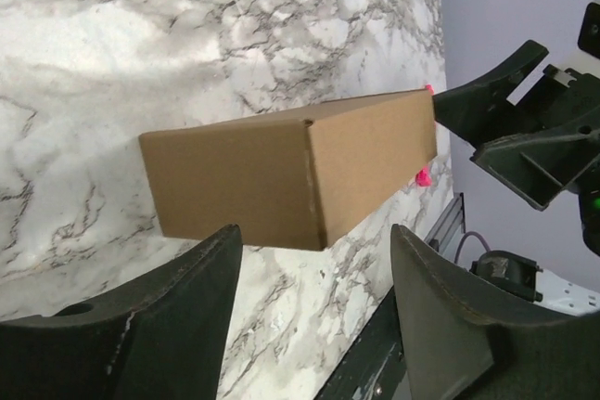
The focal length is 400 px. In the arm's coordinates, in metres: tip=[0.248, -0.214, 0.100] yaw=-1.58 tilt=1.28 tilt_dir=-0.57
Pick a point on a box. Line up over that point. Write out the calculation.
Box: pixel (287, 173)
Spot straight below the gripper: (298, 232)
Offset right in the image ≈ -0.005 m
Offset up in the image ≈ 0.022 m
Image right, in the arm's axes = (cos(yaw), sin(yaw)) = (cos(-1.58), sin(-1.58)) = (-0.009, -1.000)
Image up, in the arm's axes = (-sin(yaw), cos(yaw)) = (1.000, -0.009)
Move = offset right × image right + offset up × image up = -0.005 × (-0.009, -1.000) + 0.022 × (1.000, -0.009) = (0.022, 0.005) m
New position = tip + move = (0.248, -0.214) + (0.022, 0.005) = (0.270, -0.209) m
Length of the move = √(0.022² + 0.005²) = 0.023 m
Lined up before moving (within 0.02 m)? 0.023 ≥ 0.02, so no
